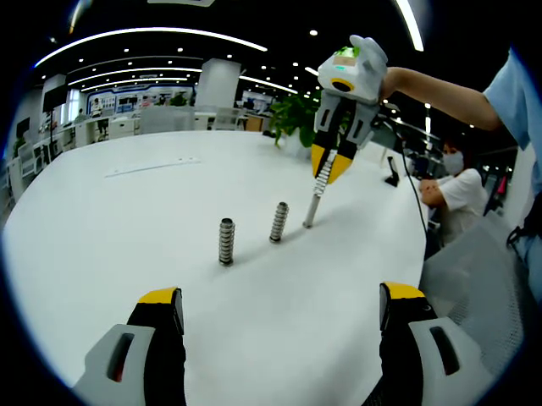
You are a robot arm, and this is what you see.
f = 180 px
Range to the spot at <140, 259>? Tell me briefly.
16.1 cm.
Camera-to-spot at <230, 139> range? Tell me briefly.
Somewhere near 82.4 cm.
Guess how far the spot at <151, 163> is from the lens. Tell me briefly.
Estimated at 40.4 cm.
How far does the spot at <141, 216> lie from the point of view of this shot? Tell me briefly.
22.3 cm from the camera.
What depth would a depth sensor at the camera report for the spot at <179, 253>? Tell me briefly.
About 19.0 cm.
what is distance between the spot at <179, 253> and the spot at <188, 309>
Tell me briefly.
My estimate is 7.8 cm.
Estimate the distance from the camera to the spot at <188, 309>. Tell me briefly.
I'd say 13.3 cm.
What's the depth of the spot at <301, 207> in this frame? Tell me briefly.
Maybe 35.6 cm.
